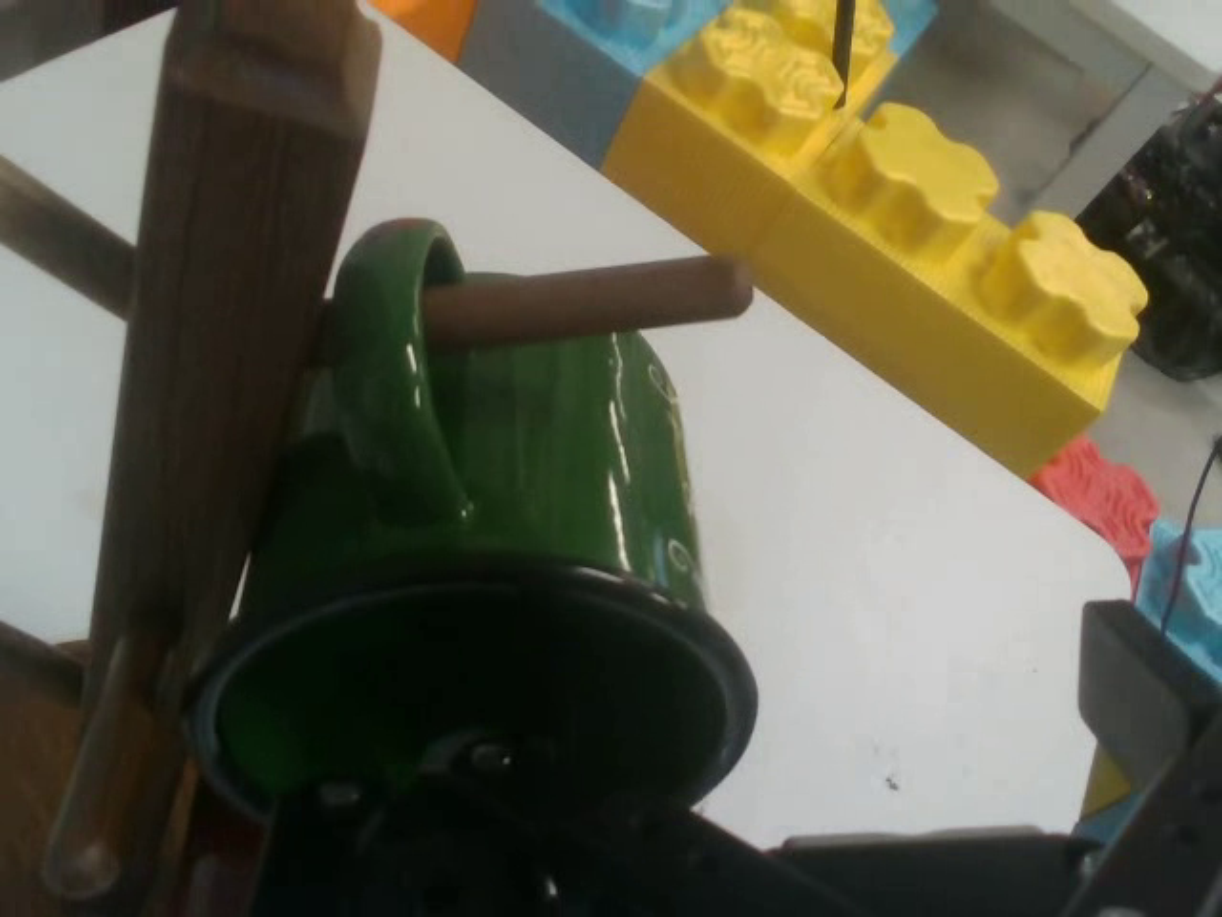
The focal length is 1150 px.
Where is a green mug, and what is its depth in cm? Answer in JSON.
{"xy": [478, 554], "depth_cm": 16.0}
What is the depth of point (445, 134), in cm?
62.0
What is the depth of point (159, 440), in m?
0.166
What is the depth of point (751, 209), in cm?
92.2
